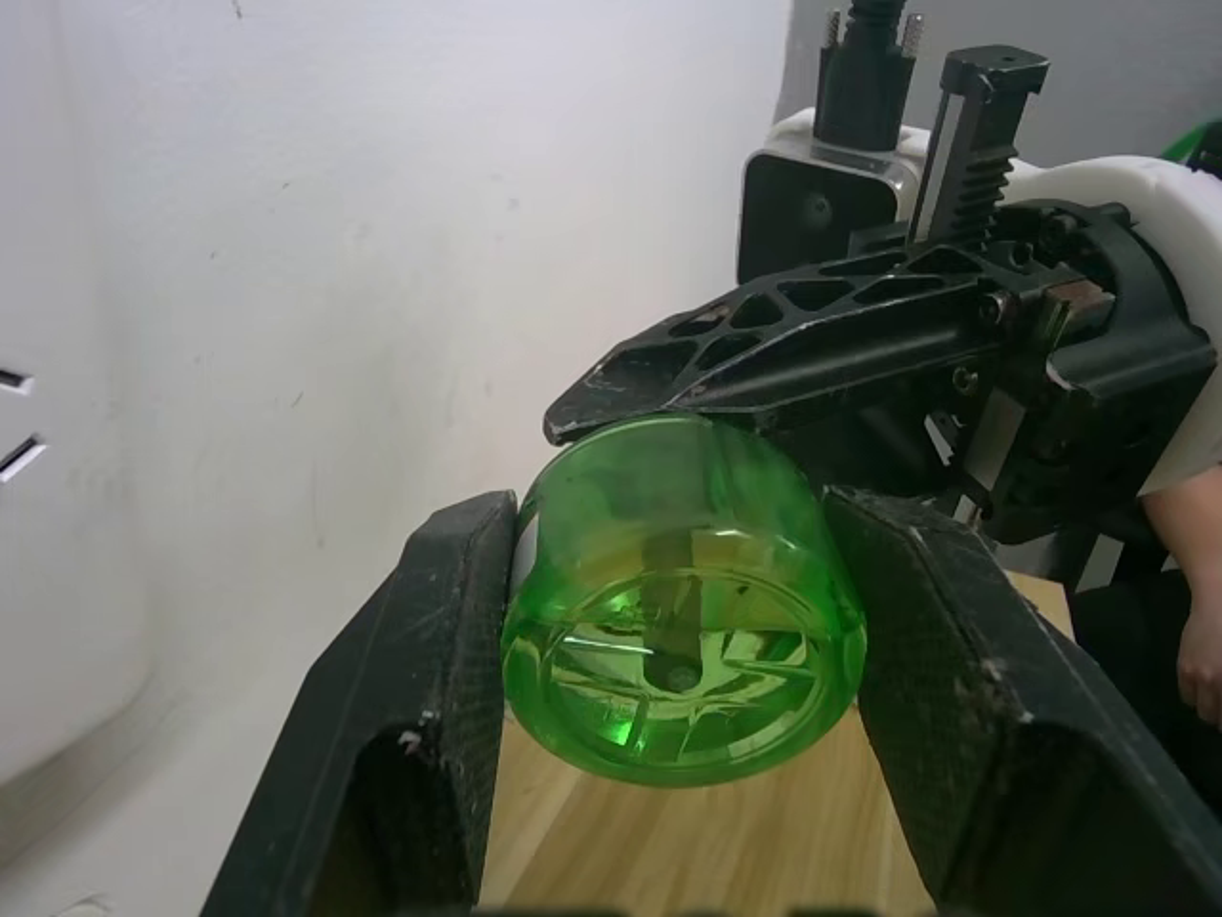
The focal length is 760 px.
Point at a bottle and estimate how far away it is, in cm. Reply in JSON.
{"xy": [684, 639], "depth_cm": 8.4}
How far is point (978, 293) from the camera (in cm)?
11.1
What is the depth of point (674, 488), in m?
0.086
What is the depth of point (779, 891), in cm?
30.6
